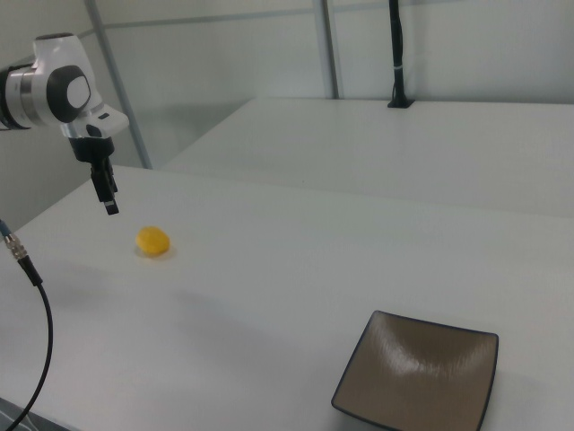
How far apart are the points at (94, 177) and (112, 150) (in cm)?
7.1
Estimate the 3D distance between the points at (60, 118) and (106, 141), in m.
0.15
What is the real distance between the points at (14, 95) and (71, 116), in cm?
8.9
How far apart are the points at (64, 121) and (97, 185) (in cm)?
16.5
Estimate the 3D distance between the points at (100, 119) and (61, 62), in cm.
12.1
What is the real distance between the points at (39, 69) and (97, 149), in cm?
19.1
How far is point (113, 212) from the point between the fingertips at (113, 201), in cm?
5.5
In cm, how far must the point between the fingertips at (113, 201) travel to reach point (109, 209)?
5.8
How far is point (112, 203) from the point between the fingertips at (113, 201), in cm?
6.3
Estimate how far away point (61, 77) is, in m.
0.89
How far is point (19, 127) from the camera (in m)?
0.92
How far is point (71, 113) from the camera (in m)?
0.91
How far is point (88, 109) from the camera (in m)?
1.00
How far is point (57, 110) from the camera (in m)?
0.89
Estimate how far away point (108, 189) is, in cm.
105.2
